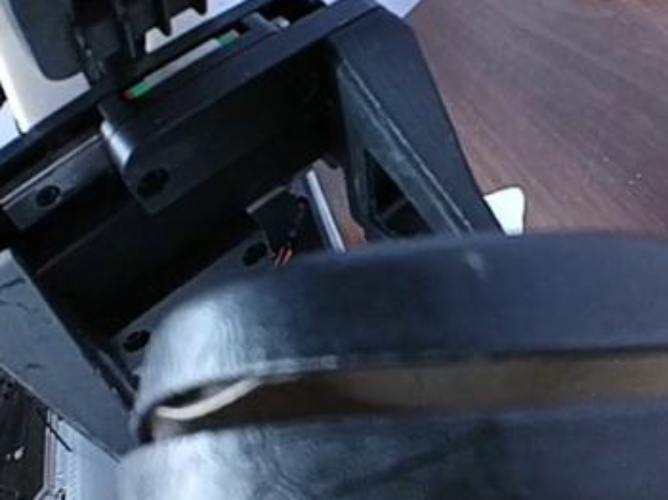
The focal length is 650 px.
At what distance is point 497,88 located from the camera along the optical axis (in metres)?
0.48

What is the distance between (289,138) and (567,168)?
0.28 metres

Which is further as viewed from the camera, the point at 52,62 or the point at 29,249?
the point at 29,249

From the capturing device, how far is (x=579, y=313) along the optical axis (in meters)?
0.04

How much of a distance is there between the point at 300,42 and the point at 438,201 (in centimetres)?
4.7

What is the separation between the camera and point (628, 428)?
0.131 ft

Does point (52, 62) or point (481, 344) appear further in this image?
point (52, 62)

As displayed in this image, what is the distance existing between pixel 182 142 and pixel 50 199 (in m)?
0.03

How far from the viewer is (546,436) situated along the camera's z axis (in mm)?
41

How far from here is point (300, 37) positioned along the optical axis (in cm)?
13.9

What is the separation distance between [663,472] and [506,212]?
1.260 ft

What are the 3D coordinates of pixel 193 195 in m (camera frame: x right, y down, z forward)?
(-0.034, -0.013, 0.155)

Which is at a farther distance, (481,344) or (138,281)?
(138,281)

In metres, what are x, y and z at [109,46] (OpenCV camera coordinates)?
(-0.040, -0.034, 0.104)

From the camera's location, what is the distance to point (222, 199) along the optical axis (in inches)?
6.35

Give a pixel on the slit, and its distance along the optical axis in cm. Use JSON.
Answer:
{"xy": [501, 392], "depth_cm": 4.2}

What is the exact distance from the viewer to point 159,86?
13.5 centimetres

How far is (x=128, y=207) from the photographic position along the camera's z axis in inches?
5.72
